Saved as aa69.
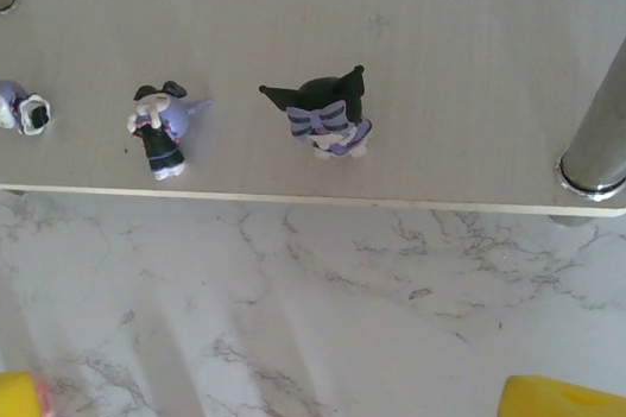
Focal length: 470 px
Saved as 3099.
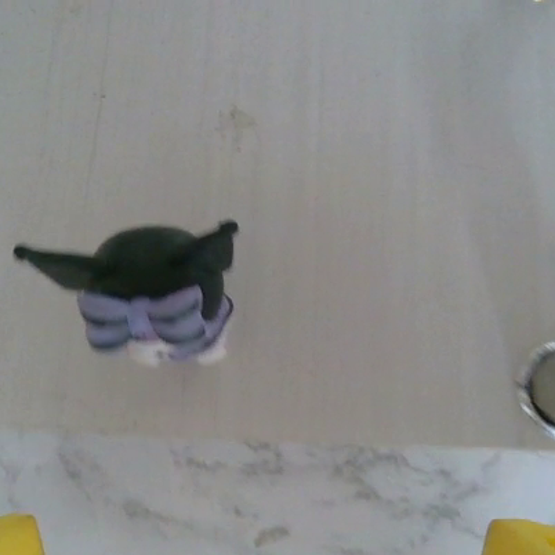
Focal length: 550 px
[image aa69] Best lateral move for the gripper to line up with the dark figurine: left.
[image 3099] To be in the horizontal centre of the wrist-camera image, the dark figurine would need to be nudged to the right.
